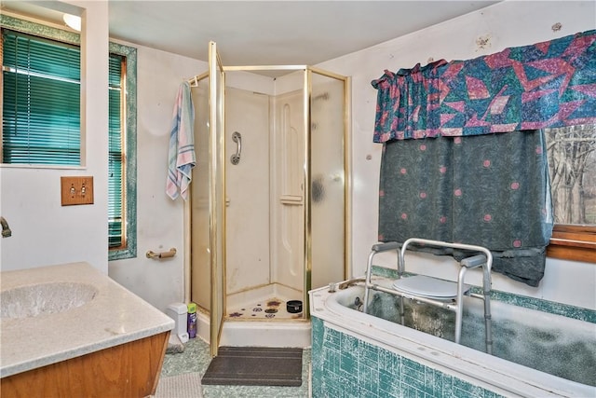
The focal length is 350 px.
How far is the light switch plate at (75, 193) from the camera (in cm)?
164.6
